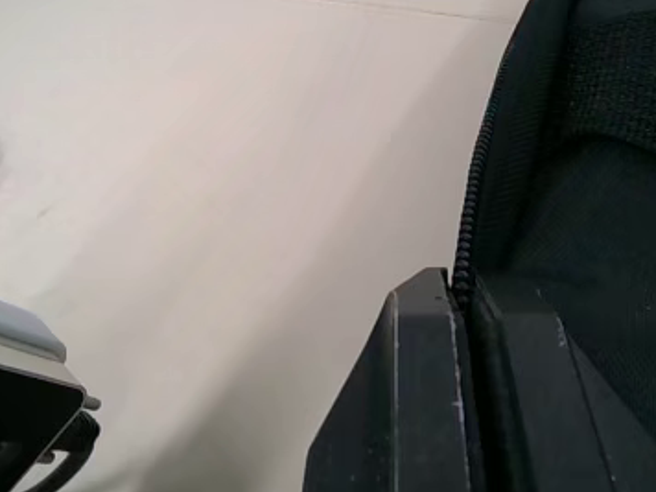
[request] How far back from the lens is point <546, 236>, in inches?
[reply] 4.7 in.
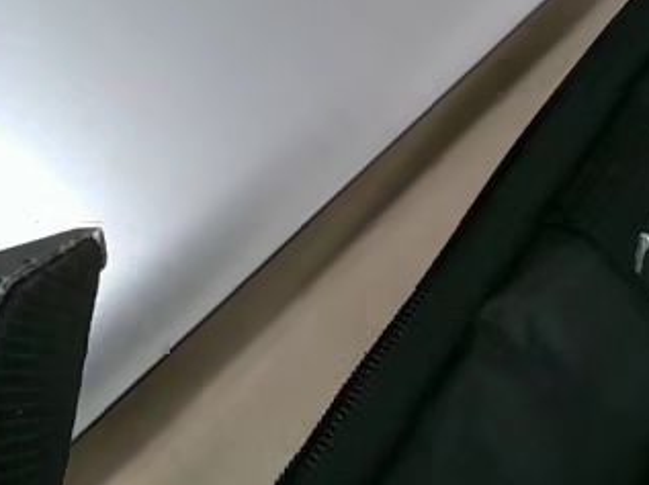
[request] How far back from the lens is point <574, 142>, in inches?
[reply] 6.6 in.
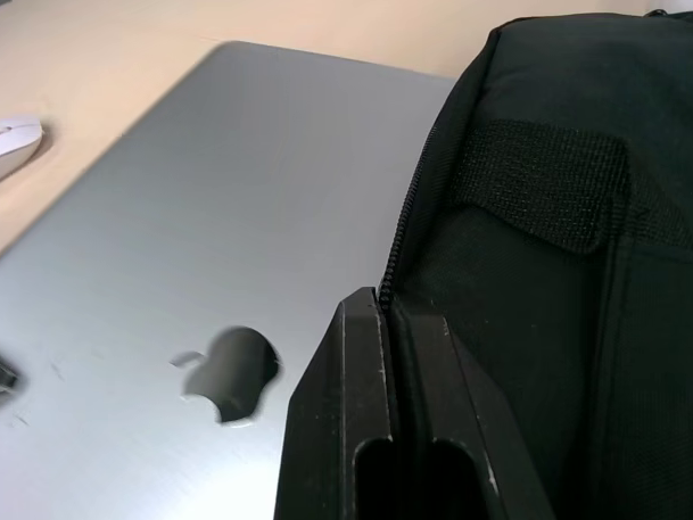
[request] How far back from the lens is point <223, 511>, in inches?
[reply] 4.3 in.
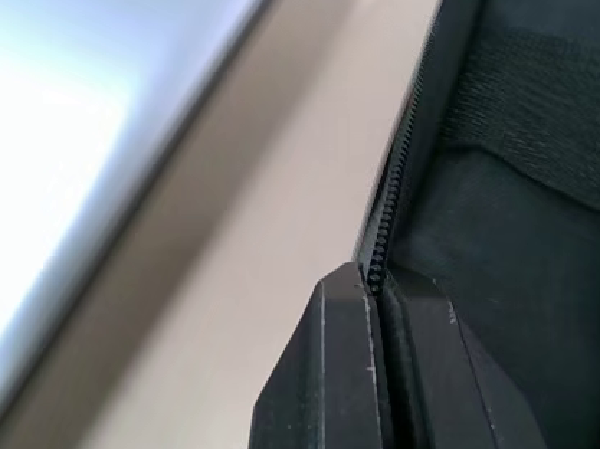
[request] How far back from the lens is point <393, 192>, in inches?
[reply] 3.9 in.
